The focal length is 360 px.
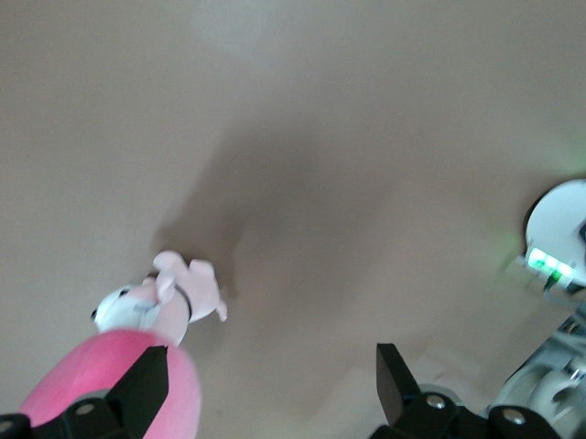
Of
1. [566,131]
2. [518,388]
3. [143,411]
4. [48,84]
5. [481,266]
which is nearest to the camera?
[143,411]

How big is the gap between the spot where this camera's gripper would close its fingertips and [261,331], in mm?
513

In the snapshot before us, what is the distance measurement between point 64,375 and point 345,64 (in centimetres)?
48.1

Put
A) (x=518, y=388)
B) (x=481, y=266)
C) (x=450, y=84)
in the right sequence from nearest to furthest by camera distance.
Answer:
1. (x=450, y=84)
2. (x=481, y=266)
3. (x=518, y=388)

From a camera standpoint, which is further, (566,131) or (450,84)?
(566,131)

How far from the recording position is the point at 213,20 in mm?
461

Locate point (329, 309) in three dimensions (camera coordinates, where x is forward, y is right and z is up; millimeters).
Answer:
(652, 63, -163)

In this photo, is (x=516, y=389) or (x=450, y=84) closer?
(x=450, y=84)

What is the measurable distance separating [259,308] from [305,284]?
9.3cm

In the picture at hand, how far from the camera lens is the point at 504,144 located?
22.49 inches

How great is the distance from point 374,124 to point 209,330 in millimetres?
453

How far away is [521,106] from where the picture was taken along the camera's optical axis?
55.1cm

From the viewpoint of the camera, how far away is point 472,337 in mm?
719

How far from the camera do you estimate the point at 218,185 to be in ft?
1.781

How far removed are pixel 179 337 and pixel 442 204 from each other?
46.0 centimetres

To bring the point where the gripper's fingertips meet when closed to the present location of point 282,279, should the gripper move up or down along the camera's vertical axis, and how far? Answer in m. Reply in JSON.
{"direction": "down", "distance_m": 0.042}

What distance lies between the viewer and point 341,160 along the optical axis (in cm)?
55.1

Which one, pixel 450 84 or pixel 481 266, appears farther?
pixel 481 266

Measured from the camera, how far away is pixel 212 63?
48.0 centimetres

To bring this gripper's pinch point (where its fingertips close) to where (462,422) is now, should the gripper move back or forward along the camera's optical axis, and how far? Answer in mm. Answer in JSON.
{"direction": "back", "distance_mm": 64}

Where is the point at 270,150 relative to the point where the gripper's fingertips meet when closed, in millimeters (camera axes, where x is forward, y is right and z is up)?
(368, -26, 166)

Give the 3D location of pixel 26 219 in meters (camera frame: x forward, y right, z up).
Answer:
(0.529, -0.406, 0.003)

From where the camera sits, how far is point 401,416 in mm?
100

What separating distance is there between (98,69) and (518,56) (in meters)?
0.598

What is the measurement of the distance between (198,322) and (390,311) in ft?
1.166

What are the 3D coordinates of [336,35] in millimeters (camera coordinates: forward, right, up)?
(484, 57, 256)

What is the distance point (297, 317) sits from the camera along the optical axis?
2.135 ft
